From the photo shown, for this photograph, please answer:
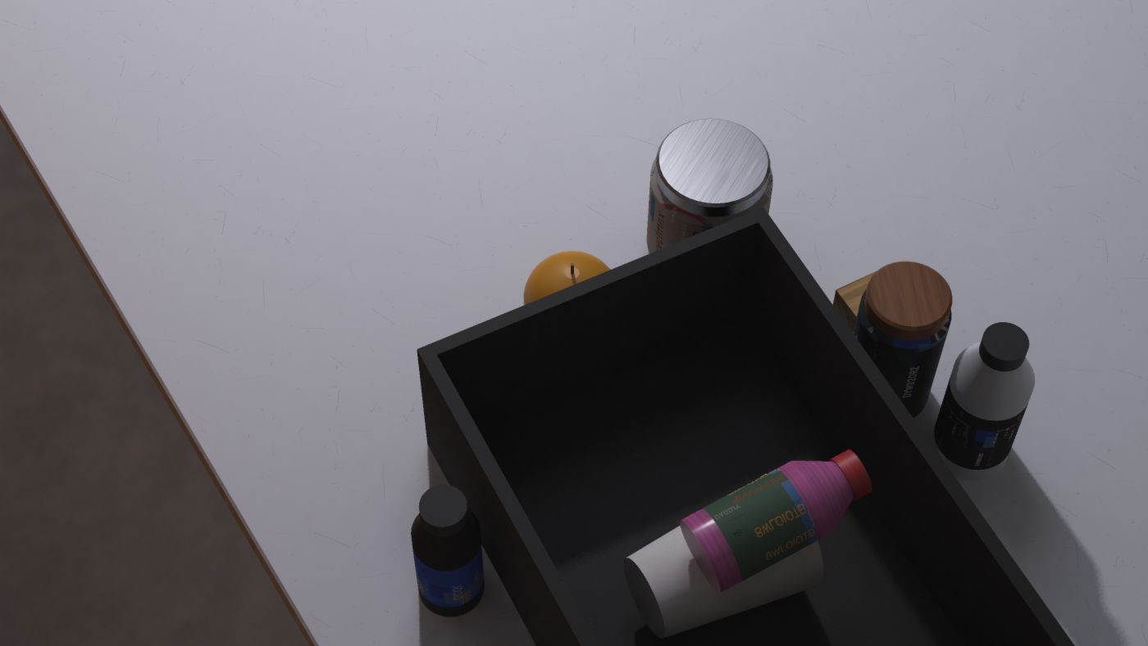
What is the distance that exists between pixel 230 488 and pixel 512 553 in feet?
0.749

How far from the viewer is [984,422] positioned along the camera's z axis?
1268 mm

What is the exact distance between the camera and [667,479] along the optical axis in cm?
132.6

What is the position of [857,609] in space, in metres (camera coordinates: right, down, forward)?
(0.188, 0.190, 1.271)

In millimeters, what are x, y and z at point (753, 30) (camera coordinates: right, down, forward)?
(147, -239, 1568)

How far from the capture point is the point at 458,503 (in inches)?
46.86

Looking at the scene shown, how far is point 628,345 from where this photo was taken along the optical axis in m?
1.352

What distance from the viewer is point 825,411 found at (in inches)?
52.17

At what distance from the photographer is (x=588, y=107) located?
152.0 cm

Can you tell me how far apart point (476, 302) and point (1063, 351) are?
42.9 cm

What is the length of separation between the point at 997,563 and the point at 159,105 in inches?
29.74

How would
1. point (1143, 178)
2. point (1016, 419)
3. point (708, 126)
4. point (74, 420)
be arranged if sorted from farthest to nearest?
point (74, 420) > point (1143, 178) > point (708, 126) > point (1016, 419)

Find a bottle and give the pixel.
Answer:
(772, 517)

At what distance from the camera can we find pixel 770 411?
4.455 feet

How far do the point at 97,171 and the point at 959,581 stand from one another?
2.371 ft

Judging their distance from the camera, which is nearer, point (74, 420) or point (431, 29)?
point (431, 29)

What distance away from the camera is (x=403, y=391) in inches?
53.90

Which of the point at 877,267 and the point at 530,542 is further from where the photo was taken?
the point at 877,267
